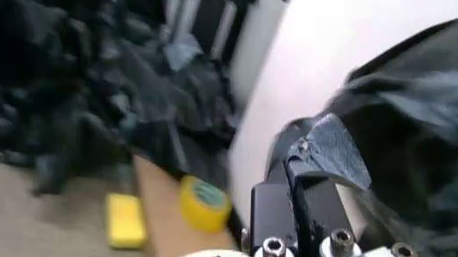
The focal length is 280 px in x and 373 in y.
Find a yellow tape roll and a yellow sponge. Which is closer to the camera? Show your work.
Yellow tape roll: at (204, 205), depth ≈ 69.2 cm
Yellow sponge: at (126, 228), depth ≈ 61.9 cm
Comparison: 61.9 < 69.2
Closer to the camera: yellow sponge
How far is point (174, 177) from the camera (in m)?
0.79
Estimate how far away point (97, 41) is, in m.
0.77
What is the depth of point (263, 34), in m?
1.19
